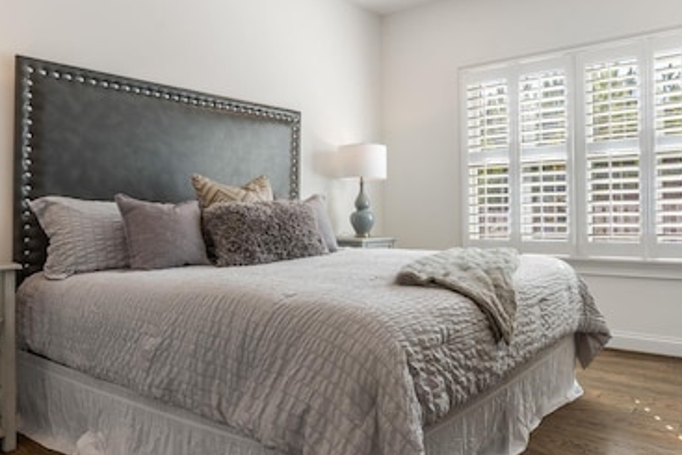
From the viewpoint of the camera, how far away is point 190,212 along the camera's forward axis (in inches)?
112

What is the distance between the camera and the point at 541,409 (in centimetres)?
253

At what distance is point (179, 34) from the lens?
3.44m

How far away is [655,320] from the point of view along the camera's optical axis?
12.0ft

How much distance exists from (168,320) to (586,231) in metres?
3.15

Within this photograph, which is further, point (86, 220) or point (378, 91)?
point (378, 91)

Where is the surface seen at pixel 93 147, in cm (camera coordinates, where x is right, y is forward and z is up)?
(-132, 295, 43)

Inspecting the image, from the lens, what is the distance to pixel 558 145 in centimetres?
402

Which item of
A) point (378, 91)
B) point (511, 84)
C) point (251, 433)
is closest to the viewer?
point (251, 433)

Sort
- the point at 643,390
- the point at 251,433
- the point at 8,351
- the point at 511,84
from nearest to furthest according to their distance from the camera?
the point at 251,433, the point at 8,351, the point at 643,390, the point at 511,84

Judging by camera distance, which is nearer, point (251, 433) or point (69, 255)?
point (251, 433)

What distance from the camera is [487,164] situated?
4429 mm

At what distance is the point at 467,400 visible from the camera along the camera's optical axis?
1774 millimetres

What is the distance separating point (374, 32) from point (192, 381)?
13.4 ft

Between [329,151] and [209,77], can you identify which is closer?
[209,77]

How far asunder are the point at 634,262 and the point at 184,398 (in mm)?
3194

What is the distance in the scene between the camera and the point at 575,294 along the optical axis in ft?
8.85

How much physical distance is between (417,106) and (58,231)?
325 cm

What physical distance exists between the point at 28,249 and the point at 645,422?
3096mm

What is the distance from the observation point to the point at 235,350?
66.3 inches

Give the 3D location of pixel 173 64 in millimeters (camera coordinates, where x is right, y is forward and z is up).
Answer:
(-1043, 3410, 1031)

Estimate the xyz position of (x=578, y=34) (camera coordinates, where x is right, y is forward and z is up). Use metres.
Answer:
(1.77, 3.89, 1.43)

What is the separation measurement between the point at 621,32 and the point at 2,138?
12.8 ft
